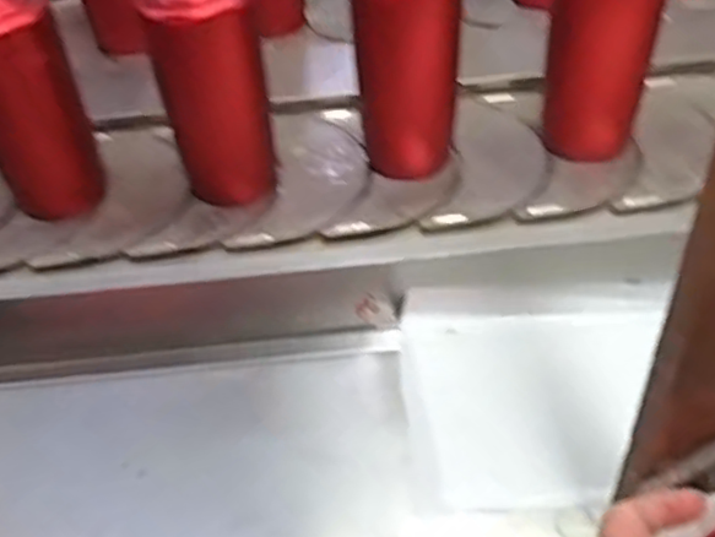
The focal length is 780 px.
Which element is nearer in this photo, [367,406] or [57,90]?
[367,406]

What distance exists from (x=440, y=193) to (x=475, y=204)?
0.098 ft

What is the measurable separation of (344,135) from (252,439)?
0.300 meters

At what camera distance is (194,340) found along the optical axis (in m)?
0.572

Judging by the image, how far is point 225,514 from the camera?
0.469 metres

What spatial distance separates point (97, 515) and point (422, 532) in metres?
0.199

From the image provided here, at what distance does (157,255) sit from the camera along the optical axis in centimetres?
58.9

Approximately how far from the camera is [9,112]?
565mm

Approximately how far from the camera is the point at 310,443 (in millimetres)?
506

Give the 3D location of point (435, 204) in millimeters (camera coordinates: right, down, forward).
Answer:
(62, -51, 613)

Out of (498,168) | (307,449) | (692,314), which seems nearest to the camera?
(692,314)

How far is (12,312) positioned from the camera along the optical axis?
553mm

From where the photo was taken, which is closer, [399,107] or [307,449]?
[307,449]

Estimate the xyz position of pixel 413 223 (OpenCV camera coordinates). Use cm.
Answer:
(4.4, -3.5, 60.2)

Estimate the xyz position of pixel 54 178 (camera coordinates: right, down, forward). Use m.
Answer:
(-0.234, -0.070, 0.599)

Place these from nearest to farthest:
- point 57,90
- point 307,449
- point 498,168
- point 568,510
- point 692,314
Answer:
1. point 692,314
2. point 568,510
3. point 307,449
4. point 57,90
5. point 498,168

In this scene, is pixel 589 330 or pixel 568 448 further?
pixel 589 330

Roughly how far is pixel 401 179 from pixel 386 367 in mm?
172

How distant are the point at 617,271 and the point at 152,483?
36.4 centimetres

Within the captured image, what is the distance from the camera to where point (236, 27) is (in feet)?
1.811

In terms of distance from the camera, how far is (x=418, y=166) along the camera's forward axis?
0.636m

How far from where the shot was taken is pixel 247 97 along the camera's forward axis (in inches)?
23.03
